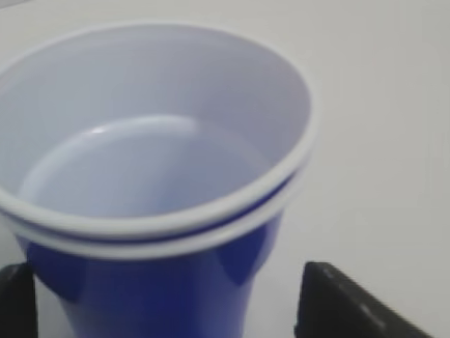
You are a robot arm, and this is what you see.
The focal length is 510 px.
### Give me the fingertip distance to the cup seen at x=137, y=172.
4 cm

